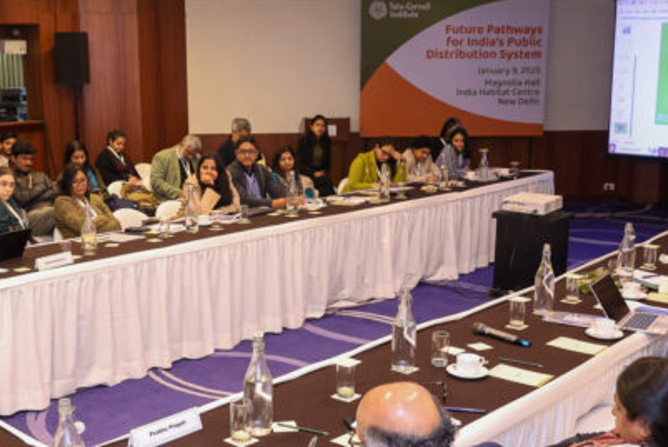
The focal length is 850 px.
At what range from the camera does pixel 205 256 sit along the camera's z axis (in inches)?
220

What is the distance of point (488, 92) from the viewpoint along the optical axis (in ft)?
39.4

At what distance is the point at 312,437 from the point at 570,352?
1.41 meters

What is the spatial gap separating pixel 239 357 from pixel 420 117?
6772 millimetres

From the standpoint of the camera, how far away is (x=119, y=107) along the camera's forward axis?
10598 millimetres

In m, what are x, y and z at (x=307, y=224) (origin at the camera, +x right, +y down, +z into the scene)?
(-0.21, 0.01, 6.42)

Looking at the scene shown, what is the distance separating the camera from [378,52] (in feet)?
38.3

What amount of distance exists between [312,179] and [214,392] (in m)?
4.08

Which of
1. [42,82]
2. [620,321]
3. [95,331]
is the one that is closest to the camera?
[620,321]

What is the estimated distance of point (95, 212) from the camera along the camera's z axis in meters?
6.39

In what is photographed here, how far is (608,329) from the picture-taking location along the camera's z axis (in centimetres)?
381

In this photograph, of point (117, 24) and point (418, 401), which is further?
point (117, 24)

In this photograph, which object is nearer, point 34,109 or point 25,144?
point 25,144

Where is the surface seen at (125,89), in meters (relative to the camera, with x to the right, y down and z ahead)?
(-2.60, -1.66, 10.60)

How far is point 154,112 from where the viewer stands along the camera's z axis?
1088 cm

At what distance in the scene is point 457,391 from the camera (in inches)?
122

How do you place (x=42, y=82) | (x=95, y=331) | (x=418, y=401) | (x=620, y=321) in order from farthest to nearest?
(x=42, y=82) → (x=95, y=331) → (x=620, y=321) → (x=418, y=401)

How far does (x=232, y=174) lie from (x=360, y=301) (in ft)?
4.93

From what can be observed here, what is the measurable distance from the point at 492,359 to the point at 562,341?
44 centimetres

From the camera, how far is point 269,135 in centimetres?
1161

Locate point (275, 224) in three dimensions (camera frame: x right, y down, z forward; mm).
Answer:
(-433, 9, 6263)

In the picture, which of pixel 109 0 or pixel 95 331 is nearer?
pixel 95 331

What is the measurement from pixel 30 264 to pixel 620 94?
892cm
